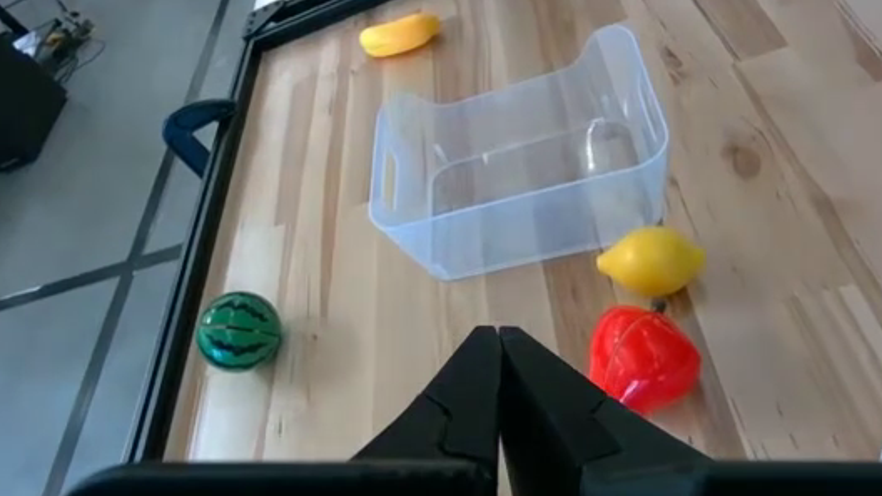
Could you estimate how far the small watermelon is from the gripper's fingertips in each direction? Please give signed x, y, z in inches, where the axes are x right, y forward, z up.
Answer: (-6.8, 11.5, -1.3)
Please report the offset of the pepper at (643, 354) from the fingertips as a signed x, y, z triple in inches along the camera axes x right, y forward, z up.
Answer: (3.6, 7.2, -1.2)
